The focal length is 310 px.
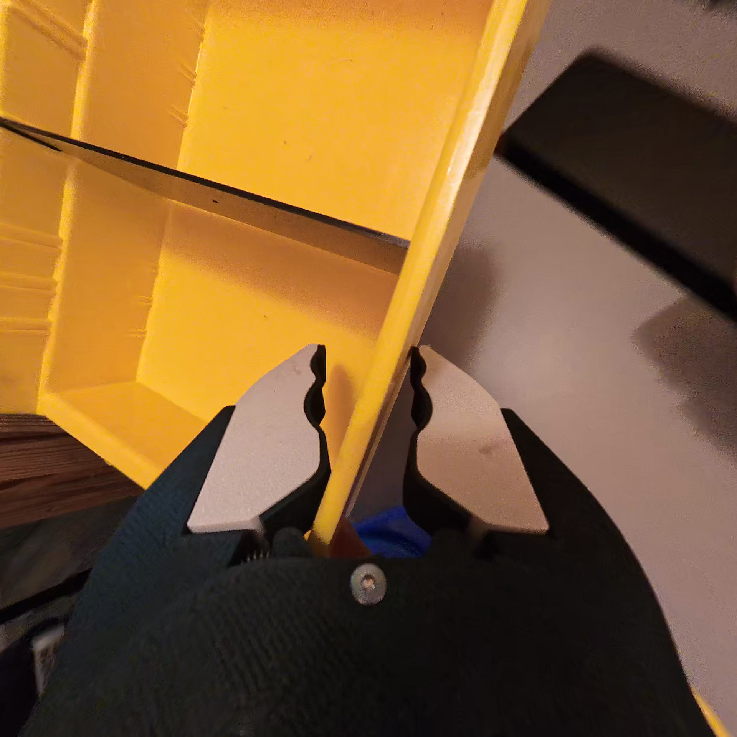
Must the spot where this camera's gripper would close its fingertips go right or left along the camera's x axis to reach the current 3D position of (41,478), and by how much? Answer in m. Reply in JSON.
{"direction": "left", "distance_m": 0.656}

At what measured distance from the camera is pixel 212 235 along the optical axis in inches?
7.58

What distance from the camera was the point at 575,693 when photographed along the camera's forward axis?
0.130ft

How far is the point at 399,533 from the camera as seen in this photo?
285 millimetres

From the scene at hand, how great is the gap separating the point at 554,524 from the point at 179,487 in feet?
0.26

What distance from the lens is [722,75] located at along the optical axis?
9.58 inches

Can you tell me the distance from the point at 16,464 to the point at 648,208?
40.47 inches

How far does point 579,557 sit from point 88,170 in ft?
0.84

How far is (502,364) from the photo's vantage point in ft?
0.92

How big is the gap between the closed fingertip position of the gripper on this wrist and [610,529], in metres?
0.10

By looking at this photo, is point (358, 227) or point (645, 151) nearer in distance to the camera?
point (358, 227)

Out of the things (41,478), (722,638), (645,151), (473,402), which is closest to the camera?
(473,402)

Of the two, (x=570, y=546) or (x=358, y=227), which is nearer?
(x=570, y=546)

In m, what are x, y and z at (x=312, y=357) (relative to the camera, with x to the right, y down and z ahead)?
(-0.021, -0.004, 0.116)

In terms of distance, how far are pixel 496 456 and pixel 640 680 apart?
0.04 meters

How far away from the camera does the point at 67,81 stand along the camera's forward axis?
0.14 m

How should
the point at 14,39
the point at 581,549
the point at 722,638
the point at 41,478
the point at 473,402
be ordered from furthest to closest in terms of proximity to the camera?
the point at 41,478
the point at 722,638
the point at 14,39
the point at 473,402
the point at 581,549

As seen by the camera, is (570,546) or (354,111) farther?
(354,111)

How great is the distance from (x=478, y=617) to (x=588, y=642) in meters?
0.01

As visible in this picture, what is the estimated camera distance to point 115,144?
167 mm

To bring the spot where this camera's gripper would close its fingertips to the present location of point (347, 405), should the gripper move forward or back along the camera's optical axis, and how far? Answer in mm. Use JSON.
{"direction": "forward", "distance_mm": 27}

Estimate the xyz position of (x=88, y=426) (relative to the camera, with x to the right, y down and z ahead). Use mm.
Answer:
(-160, 33, 177)

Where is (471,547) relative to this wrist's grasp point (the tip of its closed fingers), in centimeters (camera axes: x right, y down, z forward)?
(2.2, 4.6, -7.9)

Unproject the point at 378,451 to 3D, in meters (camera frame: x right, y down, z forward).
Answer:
(0.010, 0.084, 0.311)

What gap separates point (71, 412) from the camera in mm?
180

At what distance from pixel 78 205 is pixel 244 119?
0.333 ft

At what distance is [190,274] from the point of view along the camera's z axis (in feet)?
0.66
